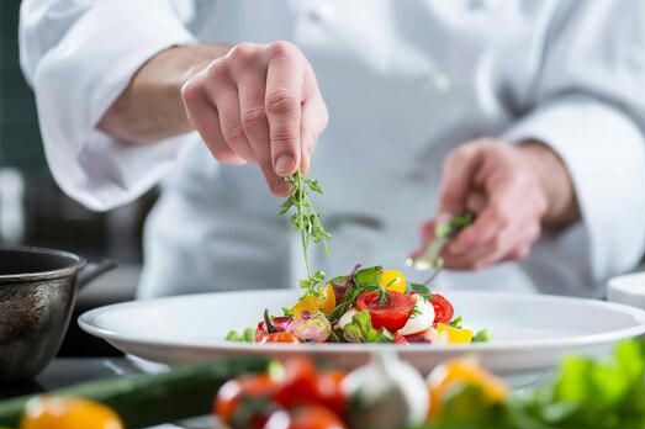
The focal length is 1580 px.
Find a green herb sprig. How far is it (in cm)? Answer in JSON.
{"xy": [306, 226], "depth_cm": 96.6}
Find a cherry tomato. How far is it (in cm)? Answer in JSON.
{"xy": [386, 310], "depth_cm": 91.0}
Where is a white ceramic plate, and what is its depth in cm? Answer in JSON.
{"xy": [497, 314], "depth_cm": 104.8}
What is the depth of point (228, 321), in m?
1.031
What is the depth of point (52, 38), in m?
1.347
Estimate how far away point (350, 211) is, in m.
1.458
